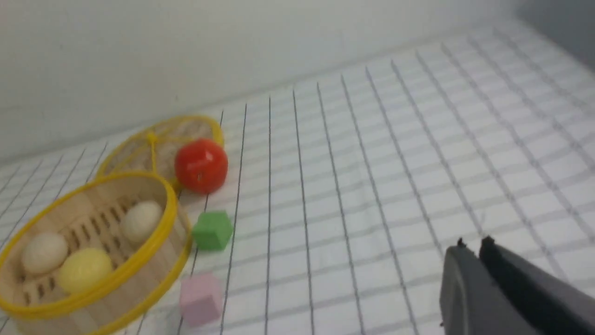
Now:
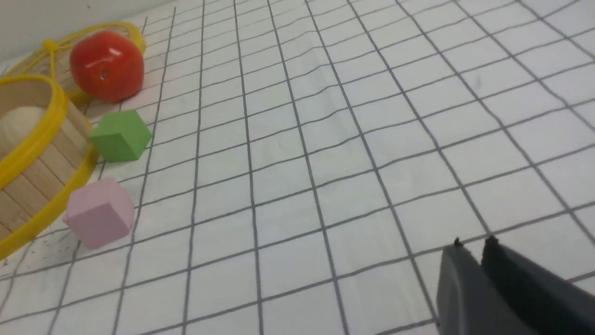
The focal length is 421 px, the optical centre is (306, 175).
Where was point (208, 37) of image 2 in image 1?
[275, 141]
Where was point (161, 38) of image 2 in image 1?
[236, 134]
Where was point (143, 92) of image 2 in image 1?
[224, 187]
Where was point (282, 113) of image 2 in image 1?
[335, 225]
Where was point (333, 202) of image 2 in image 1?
[373, 312]
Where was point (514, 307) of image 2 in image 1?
on the gripper
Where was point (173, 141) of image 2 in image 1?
[250, 237]
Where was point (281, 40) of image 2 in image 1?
[336, 154]
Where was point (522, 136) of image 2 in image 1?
hidden
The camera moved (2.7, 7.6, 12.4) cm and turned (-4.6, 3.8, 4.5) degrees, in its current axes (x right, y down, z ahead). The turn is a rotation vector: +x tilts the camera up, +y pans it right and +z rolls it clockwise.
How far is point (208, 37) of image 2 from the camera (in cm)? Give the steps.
Same point in image 1: (275, 141)
Lens distortion: small
Corrected for the turn = (275, 141) rotated by (4.6, -3.8, -4.5) degrees = (242, 110)
Parallax in y = 110 - 37 = 73 px
Pixels from centre = 110 - 175 = -65 px
Depth = (focal length × move down - pixels from centre × move ahead) / parallax = (421 × 7.6 - (-65) × 12.4) / 73 = (3199.6 - (-806)) / 73 = 4005.6 / 73 = 54.9 cm
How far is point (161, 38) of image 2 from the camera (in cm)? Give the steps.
Same point in image 1: (236, 134)
Lens distortion: small
Corrected for the turn = (236, 134) rotated by (4.6, -3.8, -4.5) degrees = (202, 106)
Parallax in y = 106 - 38 = 68 px
Pixels from centre = 106 - 175 = -69 px
Depth = (focal length × move down - pixels from centre × move ahead) / parallax = (421 × 7.6 - (-69) × 12.4) / 68 = (3199.6 - (-855.6)) / 68 = 4055.2 / 68 = 59.6 cm
